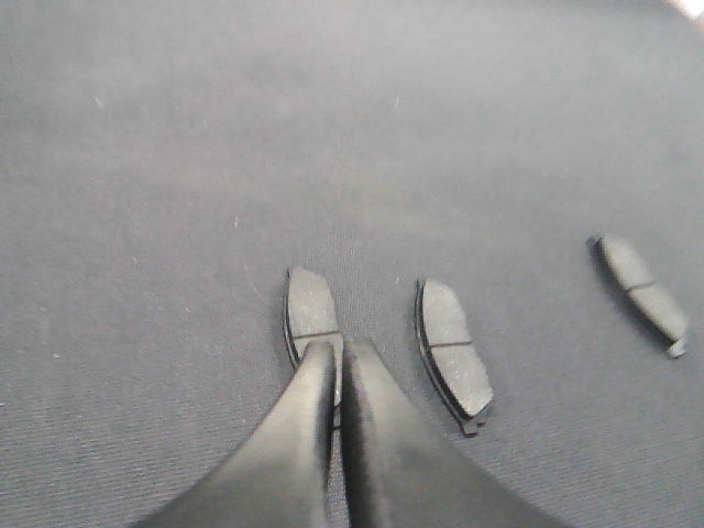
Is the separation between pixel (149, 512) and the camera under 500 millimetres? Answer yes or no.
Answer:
Yes.
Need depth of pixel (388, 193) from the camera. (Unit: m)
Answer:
0.468 metres.
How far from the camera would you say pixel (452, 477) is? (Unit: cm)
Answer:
7.3 centimetres.
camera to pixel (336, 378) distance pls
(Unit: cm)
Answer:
10.9 centimetres.
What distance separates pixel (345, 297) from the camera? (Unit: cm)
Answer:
38.7 centimetres.
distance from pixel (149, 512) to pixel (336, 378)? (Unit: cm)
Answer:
22.3 centimetres.
